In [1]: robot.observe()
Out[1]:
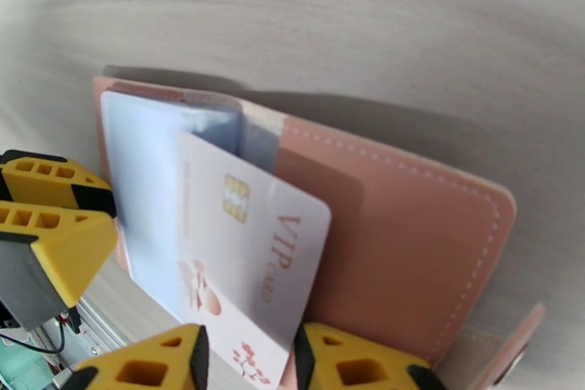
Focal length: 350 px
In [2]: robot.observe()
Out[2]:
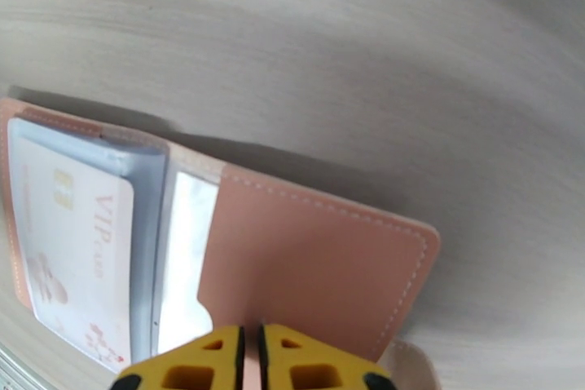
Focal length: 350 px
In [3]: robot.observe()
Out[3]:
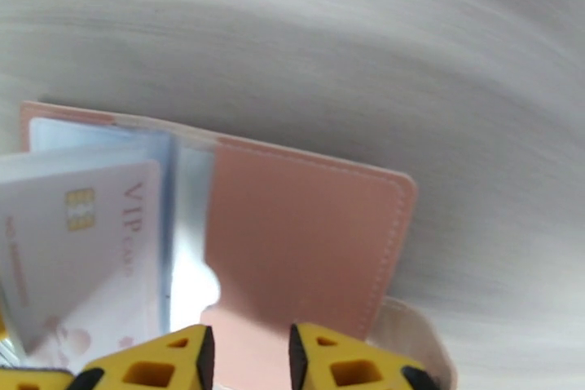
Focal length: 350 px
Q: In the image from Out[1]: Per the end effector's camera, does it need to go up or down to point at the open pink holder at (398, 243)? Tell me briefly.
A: Camera frame says up.
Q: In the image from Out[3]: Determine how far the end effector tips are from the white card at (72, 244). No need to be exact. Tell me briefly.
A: It's 6 cm.
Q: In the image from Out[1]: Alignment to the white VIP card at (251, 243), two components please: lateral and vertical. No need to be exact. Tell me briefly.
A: Adjust 0 cm left and 3 cm up.
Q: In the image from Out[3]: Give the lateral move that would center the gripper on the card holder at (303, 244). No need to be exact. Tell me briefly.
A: Estimate: 1 cm right.
